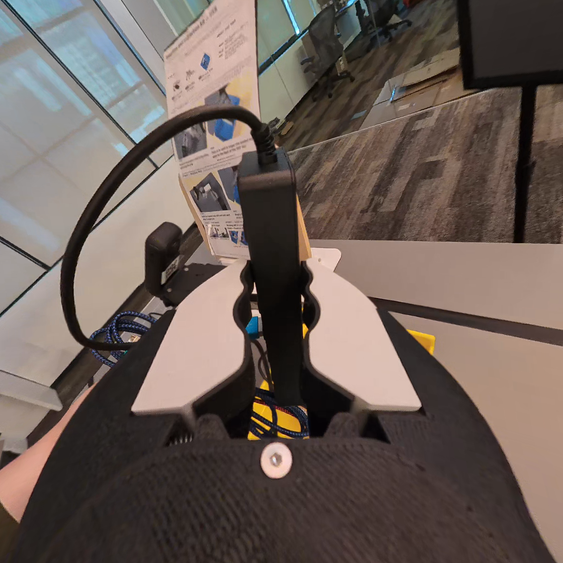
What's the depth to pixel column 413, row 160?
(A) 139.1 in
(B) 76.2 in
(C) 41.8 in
(B) 76.2 in
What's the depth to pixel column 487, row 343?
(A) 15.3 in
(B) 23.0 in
(A) 15.3 in
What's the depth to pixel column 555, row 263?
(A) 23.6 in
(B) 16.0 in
(B) 16.0 in
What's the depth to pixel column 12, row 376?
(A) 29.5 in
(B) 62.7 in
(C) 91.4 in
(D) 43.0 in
(C) 91.4 in
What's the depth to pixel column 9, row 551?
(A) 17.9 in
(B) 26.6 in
(A) 17.9 in
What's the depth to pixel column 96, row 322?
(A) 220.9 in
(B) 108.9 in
(B) 108.9 in
